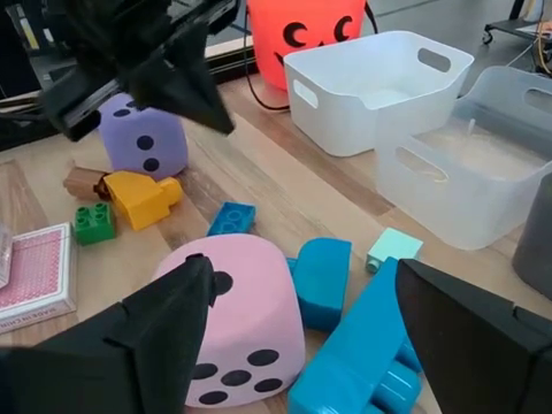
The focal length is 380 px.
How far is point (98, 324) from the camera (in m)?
0.066
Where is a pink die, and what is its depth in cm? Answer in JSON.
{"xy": [252, 351], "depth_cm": 19.4}
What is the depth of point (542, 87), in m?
0.381
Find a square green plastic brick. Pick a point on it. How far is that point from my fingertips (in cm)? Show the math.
Where the fingertips would meet: pixel (306, 272), depth ≈ 10.9 cm
Square green plastic brick: pixel (93, 225), depth ≈ 34.2 cm
Ahead = object depth − fingertip depth = 34.2 − 10.9 = 23.3 cm
Right of the fingertips ≈ -17.1 cm
Down from the fingertips ≈ -0.3 cm
Straight-line distance = √(ahead² + right² + down²) = √(23.3² + (-17.1)² + (-0.3)²) = 28.9 cm
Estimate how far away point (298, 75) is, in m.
0.430
